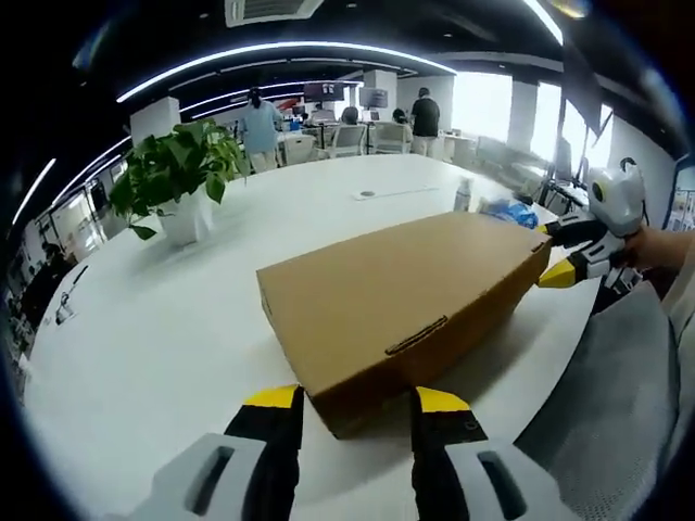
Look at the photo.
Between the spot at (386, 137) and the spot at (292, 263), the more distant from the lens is the spot at (386, 137).
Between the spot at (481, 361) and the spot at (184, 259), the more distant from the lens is the spot at (184, 259).
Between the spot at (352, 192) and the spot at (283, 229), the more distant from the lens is the spot at (352, 192).
